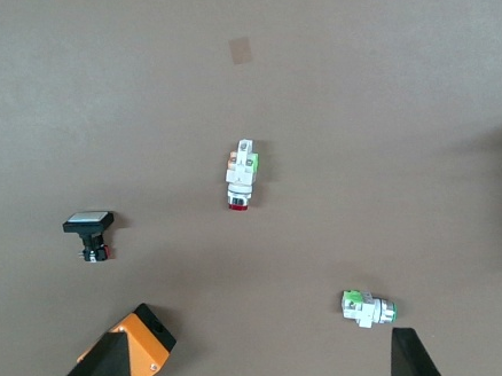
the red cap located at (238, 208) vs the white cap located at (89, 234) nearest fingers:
the red cap
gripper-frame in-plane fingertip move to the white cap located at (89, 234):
left by 0.233 m / down by 0.045 m
